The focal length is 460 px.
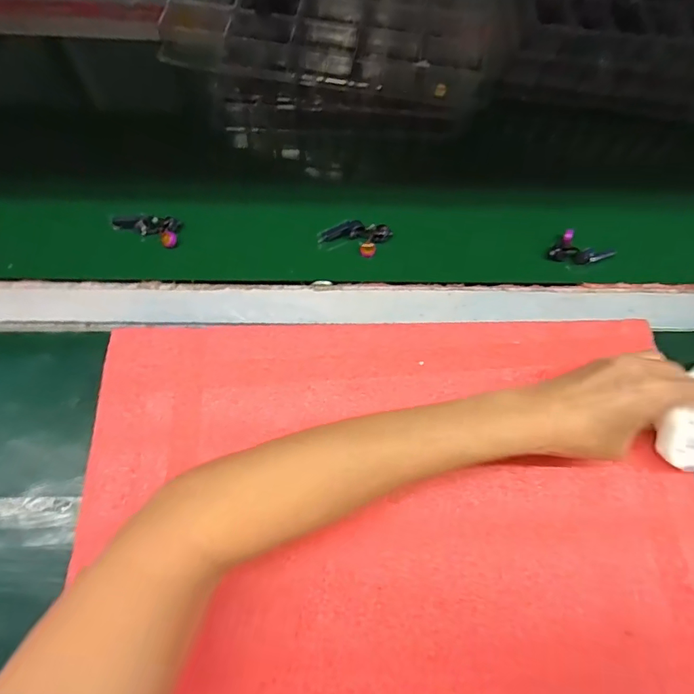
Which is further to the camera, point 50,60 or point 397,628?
point 50,60

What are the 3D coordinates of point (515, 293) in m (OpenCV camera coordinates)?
(0.141, -0.045, 0.386)

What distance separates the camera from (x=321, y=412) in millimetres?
326

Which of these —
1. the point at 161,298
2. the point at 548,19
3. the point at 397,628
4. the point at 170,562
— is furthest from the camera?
the point at 548,19

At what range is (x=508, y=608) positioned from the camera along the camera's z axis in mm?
282

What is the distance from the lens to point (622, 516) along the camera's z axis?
0.306 metres

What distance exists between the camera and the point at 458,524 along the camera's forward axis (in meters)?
0.300

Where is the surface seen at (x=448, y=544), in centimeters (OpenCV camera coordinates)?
(6.5, 12.6, 29.5)

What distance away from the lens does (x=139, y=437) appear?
31.4 centimetres

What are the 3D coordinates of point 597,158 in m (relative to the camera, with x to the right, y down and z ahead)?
(0.279, -0.210, 0.516)

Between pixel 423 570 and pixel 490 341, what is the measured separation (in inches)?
6.62

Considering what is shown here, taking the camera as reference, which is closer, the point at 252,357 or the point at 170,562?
the point at 170,562

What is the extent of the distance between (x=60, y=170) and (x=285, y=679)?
0.760 m

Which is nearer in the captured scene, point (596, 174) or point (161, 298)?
point (161, 298)

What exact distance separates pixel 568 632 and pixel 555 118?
47.4 centimetres

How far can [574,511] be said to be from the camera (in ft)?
1.002

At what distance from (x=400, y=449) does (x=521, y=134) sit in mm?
411

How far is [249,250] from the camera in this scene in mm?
520

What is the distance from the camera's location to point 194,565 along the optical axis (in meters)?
0.210

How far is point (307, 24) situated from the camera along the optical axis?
0.416 metres

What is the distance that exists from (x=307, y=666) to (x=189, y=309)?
0.254 metres

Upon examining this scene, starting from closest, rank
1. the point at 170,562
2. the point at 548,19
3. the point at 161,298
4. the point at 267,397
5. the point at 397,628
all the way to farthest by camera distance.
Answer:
the point at 170,562, the point at 397,628, the point at 267,397, the point at 161,298, the point at 548,19

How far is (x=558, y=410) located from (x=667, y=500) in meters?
0.113
